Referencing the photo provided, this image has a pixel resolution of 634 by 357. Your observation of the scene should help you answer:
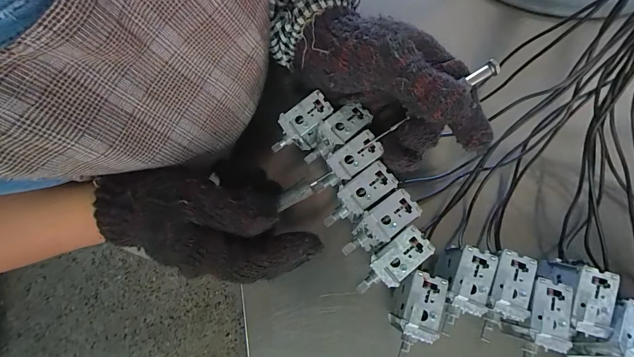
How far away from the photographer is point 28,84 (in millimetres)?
158

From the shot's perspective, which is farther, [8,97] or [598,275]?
[598,275]

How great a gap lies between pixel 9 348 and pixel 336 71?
140.3cm

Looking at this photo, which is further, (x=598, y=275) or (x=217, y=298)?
(x=217, y=298)

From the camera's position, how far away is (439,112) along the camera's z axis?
20.0 cm

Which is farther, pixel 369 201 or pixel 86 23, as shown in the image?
pixel 369 201

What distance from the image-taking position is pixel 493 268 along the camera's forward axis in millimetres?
207

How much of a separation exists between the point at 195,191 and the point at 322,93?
4.45 inches

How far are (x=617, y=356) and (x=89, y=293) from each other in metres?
1.389

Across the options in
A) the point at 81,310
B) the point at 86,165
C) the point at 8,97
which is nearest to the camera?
the point at 8,97

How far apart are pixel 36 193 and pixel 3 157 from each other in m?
0.235

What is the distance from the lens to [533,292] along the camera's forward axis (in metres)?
0.203

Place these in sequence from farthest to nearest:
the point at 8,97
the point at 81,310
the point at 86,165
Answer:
the point at 81,310, the point at 86,165, the point at 8,97

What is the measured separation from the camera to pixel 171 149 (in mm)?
219

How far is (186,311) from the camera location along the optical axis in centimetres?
115.0

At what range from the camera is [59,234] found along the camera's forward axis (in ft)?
1.155

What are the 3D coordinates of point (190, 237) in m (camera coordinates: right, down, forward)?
(-0.078, 0.037, 0.207)

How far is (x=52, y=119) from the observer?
6.65 inches

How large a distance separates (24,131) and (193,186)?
0.085 m

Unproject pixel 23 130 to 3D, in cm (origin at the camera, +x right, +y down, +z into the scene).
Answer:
(-14.1, -2.3, 16.1)

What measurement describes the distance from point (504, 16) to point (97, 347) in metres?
1.415

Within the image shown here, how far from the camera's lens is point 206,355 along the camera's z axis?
43.47 inches

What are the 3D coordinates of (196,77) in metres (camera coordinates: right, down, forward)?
(-0.079, -0.066, 0.218)
